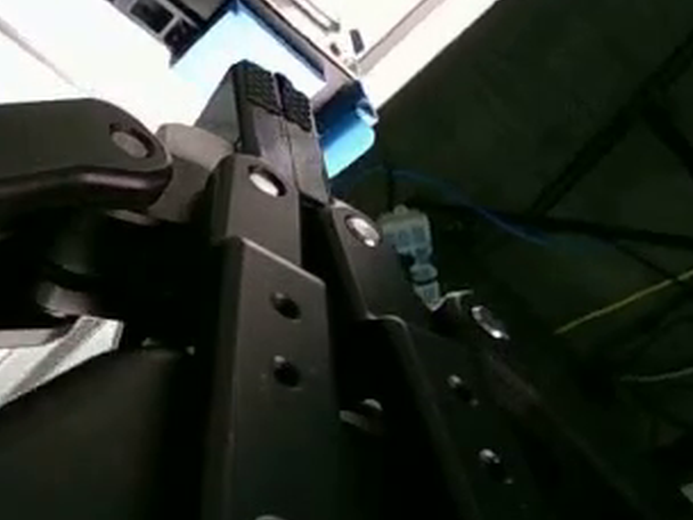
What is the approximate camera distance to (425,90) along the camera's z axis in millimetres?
1285

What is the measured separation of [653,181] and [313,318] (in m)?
1.362

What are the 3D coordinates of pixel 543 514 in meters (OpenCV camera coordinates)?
(0.018, 0.023, 0.089)

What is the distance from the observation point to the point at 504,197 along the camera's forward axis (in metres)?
1.396

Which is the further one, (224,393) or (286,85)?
(286,85)

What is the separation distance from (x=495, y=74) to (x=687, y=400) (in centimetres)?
71.0

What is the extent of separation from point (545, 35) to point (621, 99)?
0.152 meters

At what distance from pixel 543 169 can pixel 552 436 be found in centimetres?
129.7

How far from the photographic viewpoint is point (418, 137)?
132.9cm

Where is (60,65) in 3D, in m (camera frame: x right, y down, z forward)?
(-0.113, -0.077, 0.341)

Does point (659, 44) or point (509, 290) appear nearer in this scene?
point (659, 44)

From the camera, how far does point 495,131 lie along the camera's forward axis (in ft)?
4.365

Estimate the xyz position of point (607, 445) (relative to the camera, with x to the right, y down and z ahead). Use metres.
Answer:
(0.030, 0.022, 0.115)

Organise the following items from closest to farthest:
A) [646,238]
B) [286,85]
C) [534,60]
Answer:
[286,85] < [646,238] < [534,60]

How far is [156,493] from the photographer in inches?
2.96

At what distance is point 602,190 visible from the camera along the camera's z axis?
1383 mm

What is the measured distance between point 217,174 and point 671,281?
1.468m

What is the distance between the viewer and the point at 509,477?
9.1 centimetres

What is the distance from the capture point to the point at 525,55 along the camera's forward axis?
126.8 cm

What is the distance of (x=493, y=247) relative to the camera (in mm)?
1422

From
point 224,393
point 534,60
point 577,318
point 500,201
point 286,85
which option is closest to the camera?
point 224,393

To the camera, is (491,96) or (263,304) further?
(491,96)
